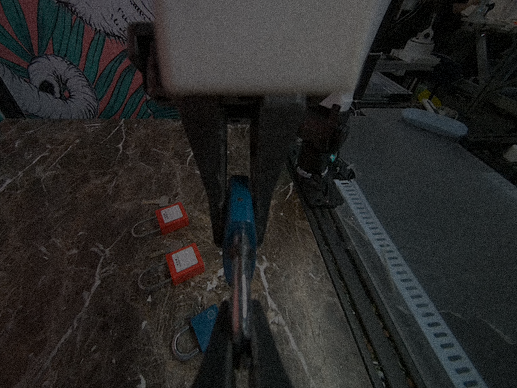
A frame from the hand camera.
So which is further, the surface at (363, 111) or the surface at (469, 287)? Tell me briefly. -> The surface at (363, 111), by depth.
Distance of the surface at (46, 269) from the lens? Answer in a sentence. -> I'd say 28.5 centimetres.
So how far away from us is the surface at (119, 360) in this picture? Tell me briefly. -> Depth: 8.1 centimetres.
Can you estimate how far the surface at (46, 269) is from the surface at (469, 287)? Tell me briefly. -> approx 60.9 centimetres
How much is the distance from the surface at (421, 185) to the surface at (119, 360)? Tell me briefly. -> roughly 58.6 centimetres
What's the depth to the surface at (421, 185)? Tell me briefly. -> Approximately 50.0 centimetres.
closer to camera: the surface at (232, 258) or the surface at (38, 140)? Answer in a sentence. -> It's the surface at (232, 258).
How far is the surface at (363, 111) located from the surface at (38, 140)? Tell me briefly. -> Approximately 90.5 centimetres.
